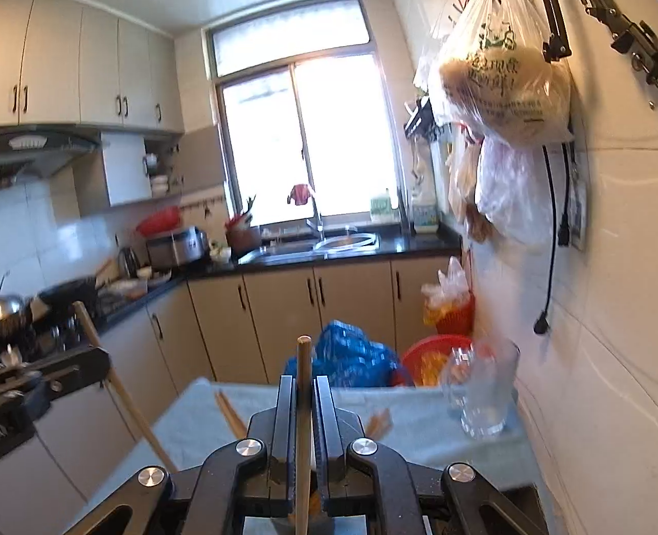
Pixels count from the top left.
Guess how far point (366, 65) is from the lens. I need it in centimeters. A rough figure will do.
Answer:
179 centimeters
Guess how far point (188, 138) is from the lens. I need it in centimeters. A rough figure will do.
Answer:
195 centimeters
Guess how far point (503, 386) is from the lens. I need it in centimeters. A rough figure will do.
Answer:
40 centimeters
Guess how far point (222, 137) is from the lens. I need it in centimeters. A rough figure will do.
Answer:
199 centimeters
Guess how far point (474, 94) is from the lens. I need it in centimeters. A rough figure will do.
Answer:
41 centimeters
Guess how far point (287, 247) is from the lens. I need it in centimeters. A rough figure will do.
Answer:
184 centimeters
